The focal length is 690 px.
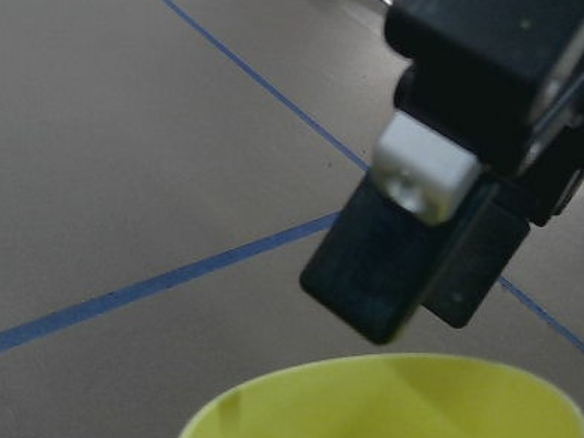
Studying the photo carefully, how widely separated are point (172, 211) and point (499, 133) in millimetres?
350

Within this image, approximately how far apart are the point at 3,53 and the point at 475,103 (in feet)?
1.583

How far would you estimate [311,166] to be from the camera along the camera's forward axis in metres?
0.551

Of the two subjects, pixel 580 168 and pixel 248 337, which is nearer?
pixel 580 168

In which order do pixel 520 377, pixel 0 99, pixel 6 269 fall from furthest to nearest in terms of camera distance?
1. pixel 0 99
2. pixel 6 269
3. pixel 520 377

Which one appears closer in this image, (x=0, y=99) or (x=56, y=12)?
(x=0, y=99)

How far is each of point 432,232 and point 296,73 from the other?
573 millimetres

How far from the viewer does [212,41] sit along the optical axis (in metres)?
0.668

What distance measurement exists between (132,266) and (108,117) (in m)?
0.151

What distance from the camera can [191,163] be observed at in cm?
49.3

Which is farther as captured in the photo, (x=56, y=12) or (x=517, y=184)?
(x=56, y=12)

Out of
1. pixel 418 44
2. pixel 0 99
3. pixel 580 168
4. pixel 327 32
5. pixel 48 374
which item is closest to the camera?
pixel 418 44

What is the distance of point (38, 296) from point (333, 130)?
32.8cm

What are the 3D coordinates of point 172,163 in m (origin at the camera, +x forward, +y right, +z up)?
(0.485, -0.082, 0.039)

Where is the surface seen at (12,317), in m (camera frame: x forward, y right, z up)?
(0.338, -0.131, -0.046)

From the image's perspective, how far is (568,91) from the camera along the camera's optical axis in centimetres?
12.2

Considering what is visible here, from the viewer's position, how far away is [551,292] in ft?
1.761

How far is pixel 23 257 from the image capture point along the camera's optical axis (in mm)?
369

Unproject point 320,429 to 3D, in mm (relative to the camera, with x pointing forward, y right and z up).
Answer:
(157, 6, -47)

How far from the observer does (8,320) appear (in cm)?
33.6

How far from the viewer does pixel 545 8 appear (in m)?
0.099

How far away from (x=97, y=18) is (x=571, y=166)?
523 mm

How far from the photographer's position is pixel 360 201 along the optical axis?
0.135 metres
